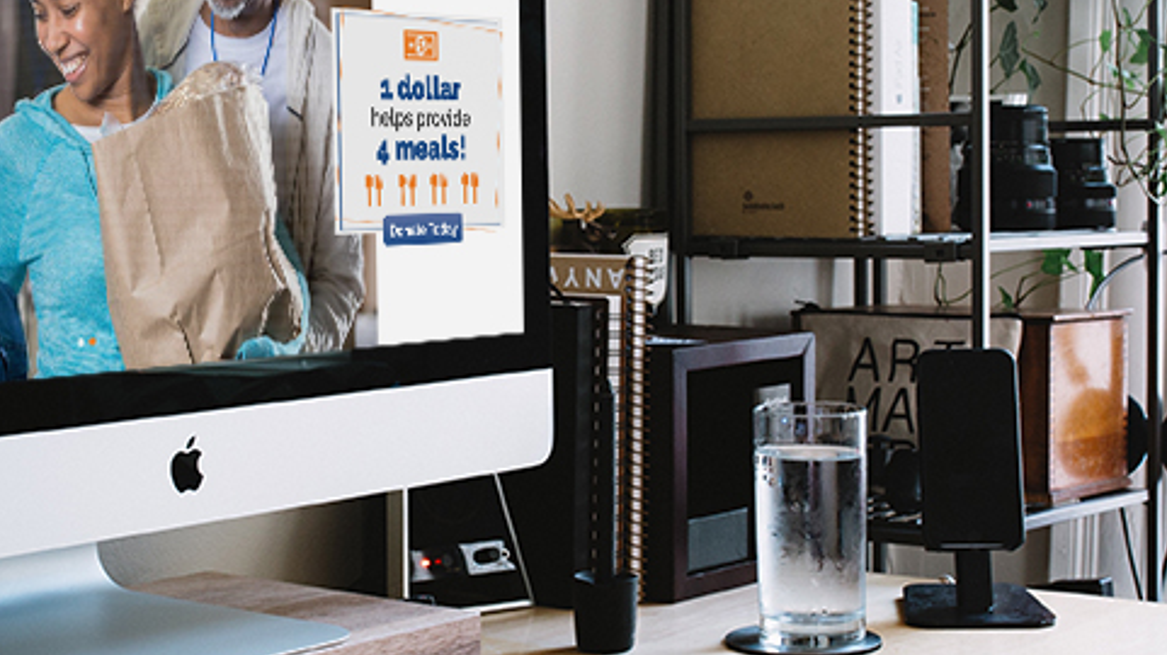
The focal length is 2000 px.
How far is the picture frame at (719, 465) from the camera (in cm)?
175.4
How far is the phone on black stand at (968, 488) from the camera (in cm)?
161.9
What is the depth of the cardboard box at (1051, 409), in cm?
215.4
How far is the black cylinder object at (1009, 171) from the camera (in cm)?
214.1
